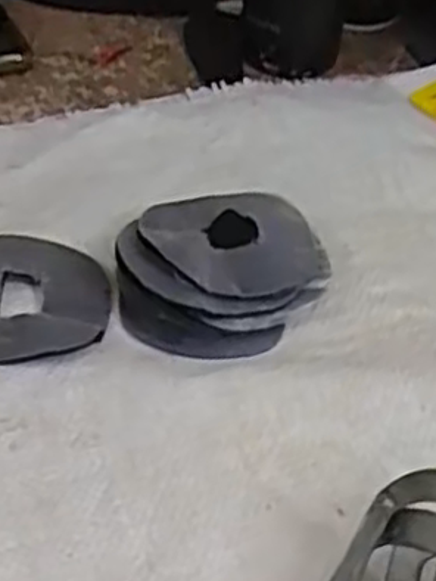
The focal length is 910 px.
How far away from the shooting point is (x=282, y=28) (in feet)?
1.920

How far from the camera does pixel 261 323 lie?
1.353ft

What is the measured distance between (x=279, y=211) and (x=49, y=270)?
0.117 metres

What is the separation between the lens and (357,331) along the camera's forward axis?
0.425 metres

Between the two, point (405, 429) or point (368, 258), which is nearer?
point (405, 429)

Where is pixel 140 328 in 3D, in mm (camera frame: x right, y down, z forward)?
(-35, 17, 411)

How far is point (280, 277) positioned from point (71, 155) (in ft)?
0.508

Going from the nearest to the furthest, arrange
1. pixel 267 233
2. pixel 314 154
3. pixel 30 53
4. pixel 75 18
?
pixel 267 233 → pixel 314 154 → pixel 30 53 → pixel 75 18

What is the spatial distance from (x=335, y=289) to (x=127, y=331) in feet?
0.341

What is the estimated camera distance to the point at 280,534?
13.31 inches

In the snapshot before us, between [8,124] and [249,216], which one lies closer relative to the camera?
[249,216]

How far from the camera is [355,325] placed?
428 millimetres

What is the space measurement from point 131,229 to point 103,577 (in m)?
0.181

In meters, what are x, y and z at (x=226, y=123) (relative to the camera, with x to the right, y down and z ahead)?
(0.005, -0.095, 0.543)

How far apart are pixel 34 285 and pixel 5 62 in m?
0.198

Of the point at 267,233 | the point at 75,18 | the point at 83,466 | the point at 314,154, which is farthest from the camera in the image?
the point at 75,18

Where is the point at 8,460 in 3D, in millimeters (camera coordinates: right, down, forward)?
(-82, 66, 350)

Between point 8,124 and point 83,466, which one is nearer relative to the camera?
point 83,466

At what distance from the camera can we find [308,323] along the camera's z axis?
42.6 cm

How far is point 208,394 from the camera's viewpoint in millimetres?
382

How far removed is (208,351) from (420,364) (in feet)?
0.308

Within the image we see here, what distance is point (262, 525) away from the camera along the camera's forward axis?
0.340 m

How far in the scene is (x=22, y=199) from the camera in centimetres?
47.6
